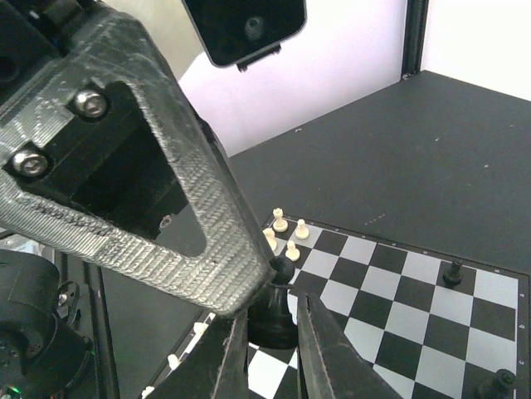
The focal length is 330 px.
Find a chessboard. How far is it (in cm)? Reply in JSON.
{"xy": [436, 340], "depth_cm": 27.1}
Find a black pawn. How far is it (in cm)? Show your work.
Pixel: (452, 276)
Edges: (452, 263), (452, 286)
Size in the image = 286 - 263 = 23 px
Real size ≈ 2.2 cm
Depth = focal length · real size / size in the image = 330 · 2.2 / 23 = 31.6 cm
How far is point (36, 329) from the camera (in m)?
0.25
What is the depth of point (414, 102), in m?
0.60
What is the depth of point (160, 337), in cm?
33.7
